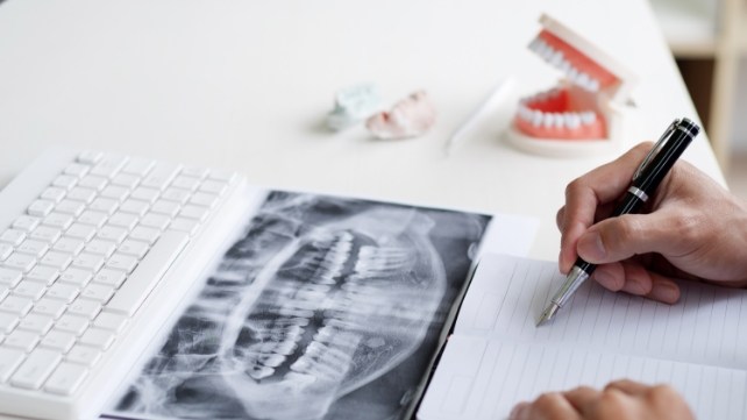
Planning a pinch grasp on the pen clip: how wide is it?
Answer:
0.4 cm
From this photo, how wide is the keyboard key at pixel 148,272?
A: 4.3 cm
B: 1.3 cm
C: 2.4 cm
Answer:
B
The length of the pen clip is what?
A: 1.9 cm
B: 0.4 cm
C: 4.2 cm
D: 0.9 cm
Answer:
C
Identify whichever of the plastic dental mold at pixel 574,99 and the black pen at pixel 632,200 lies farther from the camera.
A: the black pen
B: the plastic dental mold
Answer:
B
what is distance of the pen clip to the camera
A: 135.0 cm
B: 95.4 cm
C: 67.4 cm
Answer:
B
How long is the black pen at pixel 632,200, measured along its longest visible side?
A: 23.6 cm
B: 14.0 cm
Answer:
B
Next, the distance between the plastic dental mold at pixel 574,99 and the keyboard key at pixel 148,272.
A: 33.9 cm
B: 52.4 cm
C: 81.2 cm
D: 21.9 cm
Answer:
A
